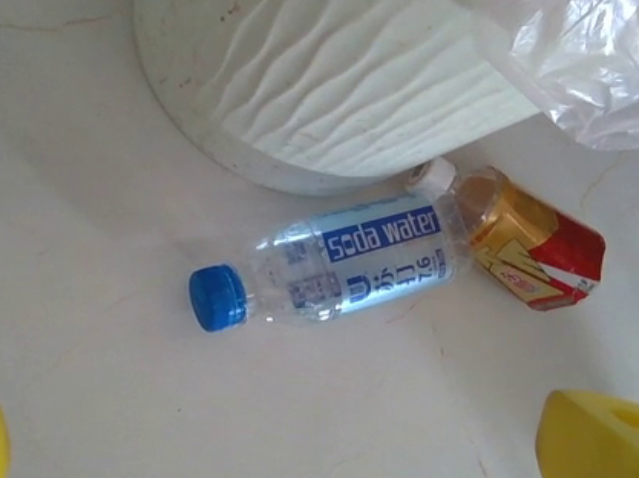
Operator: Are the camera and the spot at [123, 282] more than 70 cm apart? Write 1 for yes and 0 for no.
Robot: 0
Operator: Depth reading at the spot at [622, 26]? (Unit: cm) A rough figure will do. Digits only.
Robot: 16
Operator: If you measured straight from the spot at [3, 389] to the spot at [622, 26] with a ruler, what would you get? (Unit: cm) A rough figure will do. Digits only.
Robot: 28
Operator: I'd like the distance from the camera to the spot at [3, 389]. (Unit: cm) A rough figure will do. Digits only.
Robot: 27
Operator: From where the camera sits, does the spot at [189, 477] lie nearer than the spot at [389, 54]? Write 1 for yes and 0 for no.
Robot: 0
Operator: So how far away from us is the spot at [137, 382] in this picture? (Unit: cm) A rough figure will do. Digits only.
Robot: 30
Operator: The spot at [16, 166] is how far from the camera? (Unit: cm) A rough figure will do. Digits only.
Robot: 30
